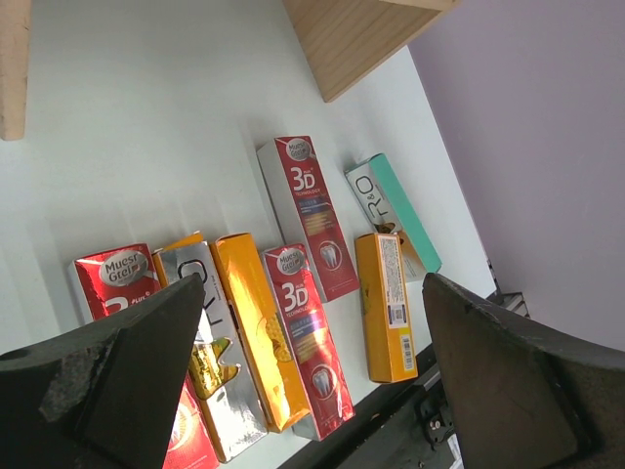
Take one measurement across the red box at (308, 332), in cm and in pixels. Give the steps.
Real size ≈ 19.5 cm
Endpoints: (293, 245), (326, 436)
Size in the image = sqrt((326 - 293)^2 + (436 - 245)^2) = 194 px
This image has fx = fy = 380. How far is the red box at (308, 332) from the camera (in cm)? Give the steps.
Depth = focal length * real size / size in the image = 380 * 19.5 / 194 = 38.2 cm
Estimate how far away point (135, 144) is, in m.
0.370
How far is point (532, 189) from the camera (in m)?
0.723
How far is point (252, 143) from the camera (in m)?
0.458
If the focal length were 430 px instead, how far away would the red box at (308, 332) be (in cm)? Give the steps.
Depth = focal length * real size / size in the image = 430 * 19.5 / 194 = 43.2 cm
